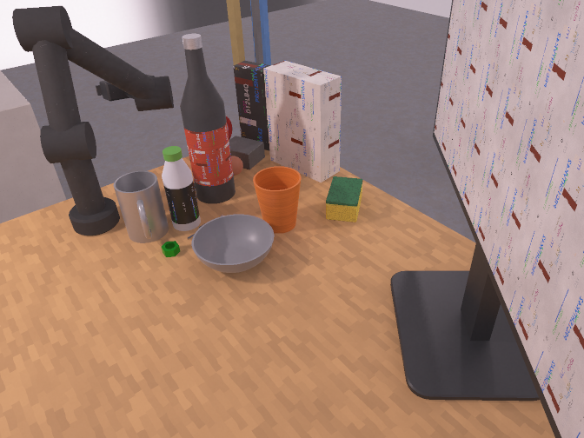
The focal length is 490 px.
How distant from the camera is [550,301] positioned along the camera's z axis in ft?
1.261

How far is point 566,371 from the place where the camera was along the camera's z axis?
0.360 metres

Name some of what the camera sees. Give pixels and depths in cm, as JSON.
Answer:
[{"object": "mug", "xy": [142, 206], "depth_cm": 77.8}, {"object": "bowl", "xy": [233, 242], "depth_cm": 82.5}, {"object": "bottle", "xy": [180, 190], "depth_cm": 81.8}, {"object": "monitor", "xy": [562, 212], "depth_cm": 36.4}]

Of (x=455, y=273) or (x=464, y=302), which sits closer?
(x=464, y=302)

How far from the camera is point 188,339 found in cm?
66.7

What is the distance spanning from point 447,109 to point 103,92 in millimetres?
742

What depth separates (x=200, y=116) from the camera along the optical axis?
0.827 m

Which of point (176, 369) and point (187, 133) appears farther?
point (187, 133)

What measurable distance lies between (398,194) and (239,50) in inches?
43.86

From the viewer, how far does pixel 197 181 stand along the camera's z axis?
91.3 cm

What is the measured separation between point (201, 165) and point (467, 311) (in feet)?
1.691

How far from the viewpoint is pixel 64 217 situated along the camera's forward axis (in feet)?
3.002

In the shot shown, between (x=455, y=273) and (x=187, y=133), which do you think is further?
(x=187, y=133)

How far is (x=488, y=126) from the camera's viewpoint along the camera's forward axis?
1.731 ft

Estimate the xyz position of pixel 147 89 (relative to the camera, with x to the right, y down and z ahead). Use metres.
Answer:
(-0.270, -0.241, 0.913)

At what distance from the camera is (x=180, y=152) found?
2.616 feet

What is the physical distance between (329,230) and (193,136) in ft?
0.953

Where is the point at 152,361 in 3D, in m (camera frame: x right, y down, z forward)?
(-0.182, 0.186, 0.640)
